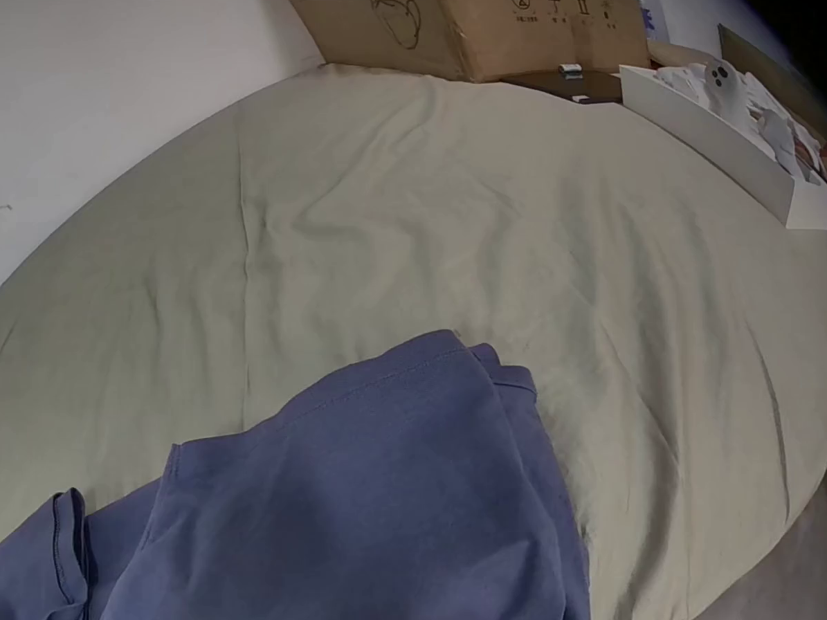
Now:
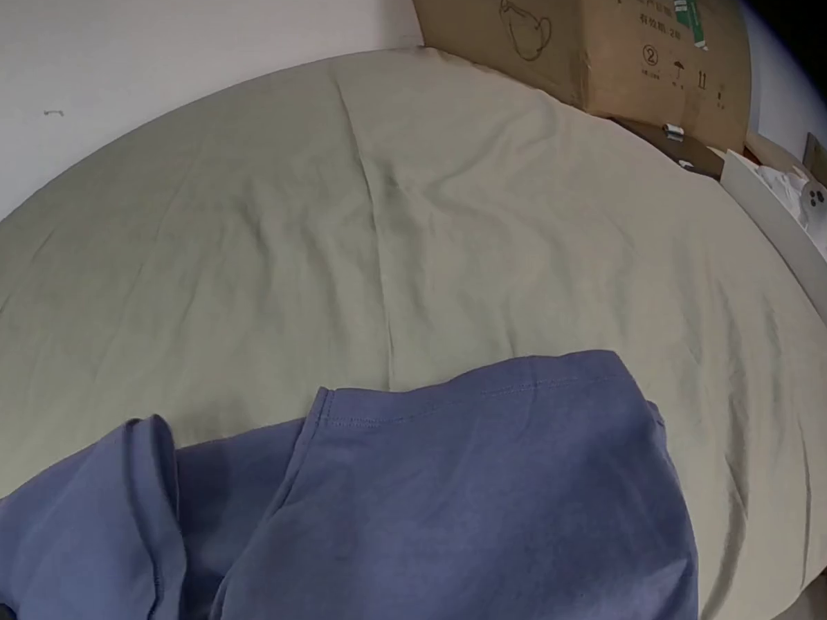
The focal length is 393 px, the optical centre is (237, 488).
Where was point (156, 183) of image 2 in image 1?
[88, 268]
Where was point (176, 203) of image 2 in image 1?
[100, 287]
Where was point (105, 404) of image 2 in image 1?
[48, 482]
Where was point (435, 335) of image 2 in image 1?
[287, 367]
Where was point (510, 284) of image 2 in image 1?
[363, 292]
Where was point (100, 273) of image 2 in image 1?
[45, 364]
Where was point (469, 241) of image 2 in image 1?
[327, 261]
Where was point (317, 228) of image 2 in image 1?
[199, 288]
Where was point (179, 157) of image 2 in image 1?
[107, 238]
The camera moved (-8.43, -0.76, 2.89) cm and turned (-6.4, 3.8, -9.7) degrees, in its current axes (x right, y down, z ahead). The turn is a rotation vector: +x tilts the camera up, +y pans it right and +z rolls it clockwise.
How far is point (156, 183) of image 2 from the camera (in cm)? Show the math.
Match in image 1: (88, 268)
Lens distortion: too large to triangulate
Estimated depth ≈ 42.7 cm
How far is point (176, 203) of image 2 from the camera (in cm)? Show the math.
Match in image 1: (100, 287)
Lens distortion: too large to triangulate
Estimated depth ≈ 37.3 cm
